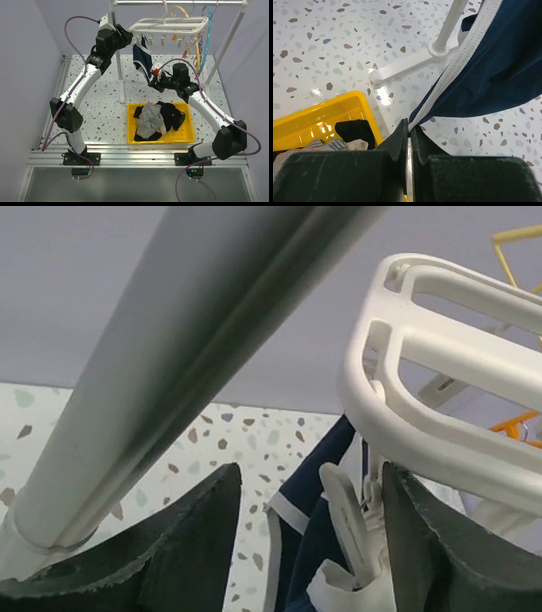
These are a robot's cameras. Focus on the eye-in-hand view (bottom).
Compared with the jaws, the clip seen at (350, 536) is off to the right.
